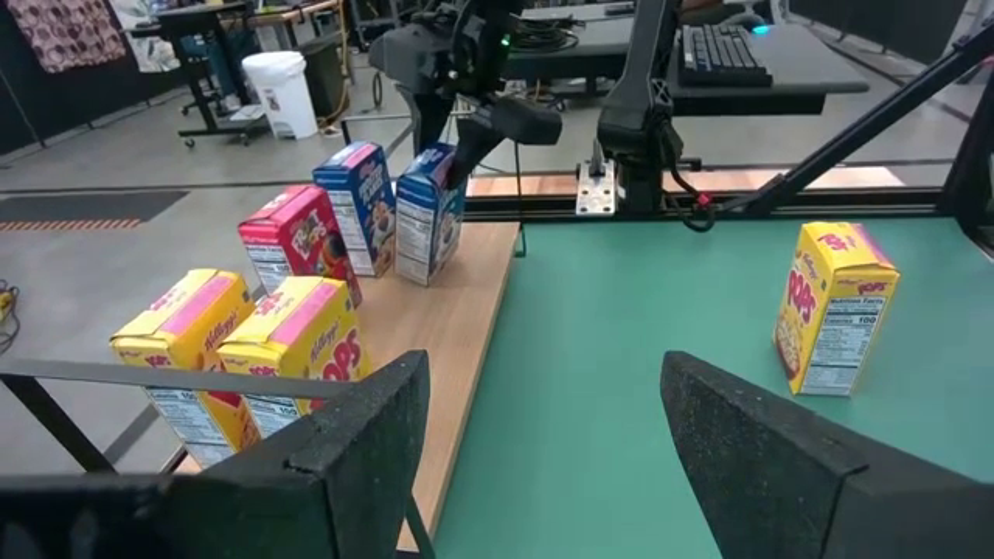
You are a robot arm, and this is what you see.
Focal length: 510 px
Q1. I'm curious how wide the yellow cereal box at column 844, row 277 is. In cm, please. Just the number.
A1. 7.4

Q2. wondering how long the yellow cereal box at column 844, row 277 is
In cm, please. Just the number.
A2. 13.6

Q3. Order the yellow cereal box at column 844, row 277 and the blue box at column 350, row 176 by distance to the camera: which is closest?
A3. yellow cereal box

